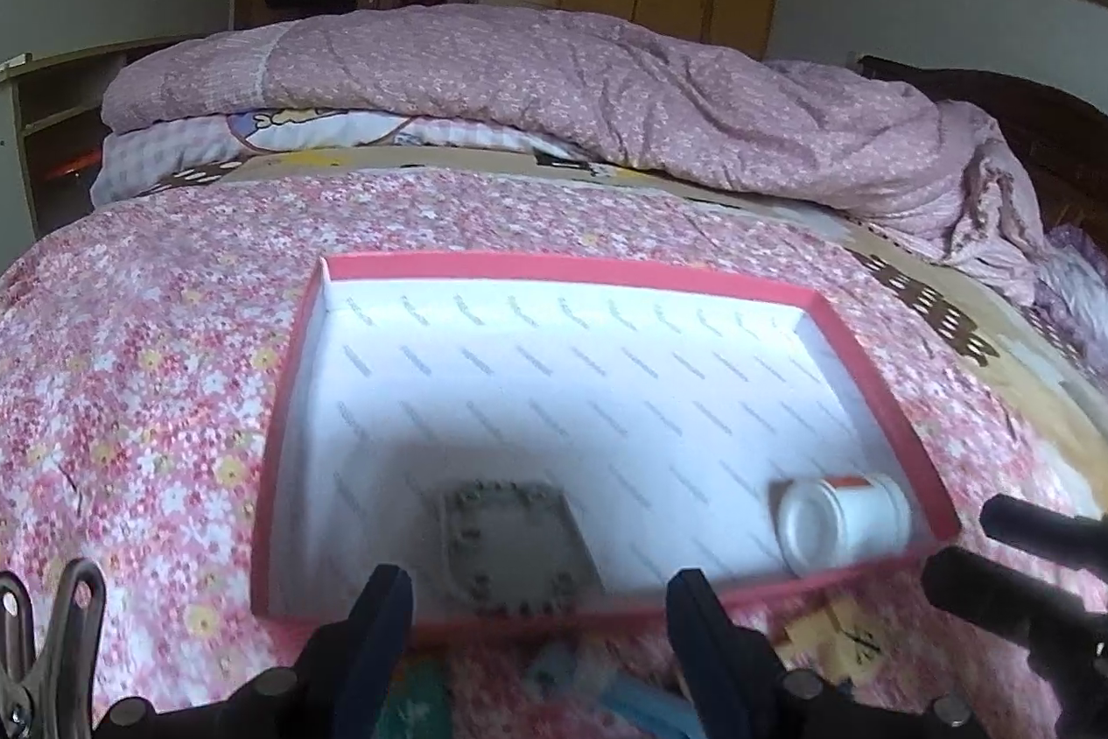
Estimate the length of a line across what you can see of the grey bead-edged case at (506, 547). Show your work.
Real span ≈ 4.7 cm
Endpoints: (442, 556), (583, 537)
Span in the image = √((583 - 442)² + (556 - 537)²) = 142 px
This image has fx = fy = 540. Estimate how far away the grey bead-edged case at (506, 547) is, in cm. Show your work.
Distance = focal length × real span / span in the image = 540 × 4.7 / 142 = 17.9 cm
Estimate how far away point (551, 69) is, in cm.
61.1
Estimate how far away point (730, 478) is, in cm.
22.2
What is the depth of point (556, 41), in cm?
63.1
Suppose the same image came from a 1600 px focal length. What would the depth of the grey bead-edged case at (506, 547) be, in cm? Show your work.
Distance = focal length × real span / span in the image = 1600 × 4.7 / 142 = 53.0 cm
